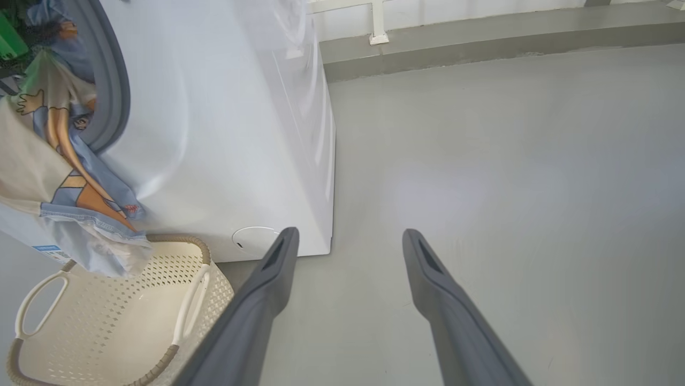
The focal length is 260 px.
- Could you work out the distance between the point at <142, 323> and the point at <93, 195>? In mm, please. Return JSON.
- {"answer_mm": 275}
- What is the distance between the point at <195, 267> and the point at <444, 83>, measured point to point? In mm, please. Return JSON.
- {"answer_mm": 853}
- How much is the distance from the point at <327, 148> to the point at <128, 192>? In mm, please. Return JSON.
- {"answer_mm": 336}
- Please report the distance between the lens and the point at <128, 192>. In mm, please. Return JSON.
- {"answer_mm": 338}
